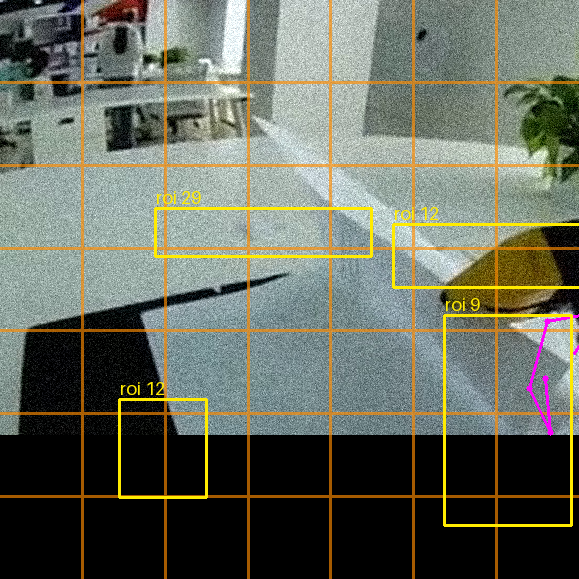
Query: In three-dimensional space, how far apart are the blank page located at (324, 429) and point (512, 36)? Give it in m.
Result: 3.08
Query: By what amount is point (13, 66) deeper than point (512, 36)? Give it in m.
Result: 1.95
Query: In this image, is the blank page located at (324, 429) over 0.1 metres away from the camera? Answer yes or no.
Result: Yes.
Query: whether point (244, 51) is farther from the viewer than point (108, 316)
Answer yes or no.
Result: Yes.
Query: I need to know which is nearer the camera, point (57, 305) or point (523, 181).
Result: point (57, 305)
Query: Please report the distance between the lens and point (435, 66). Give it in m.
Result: 3.14
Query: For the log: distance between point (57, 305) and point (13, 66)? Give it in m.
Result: 5.63
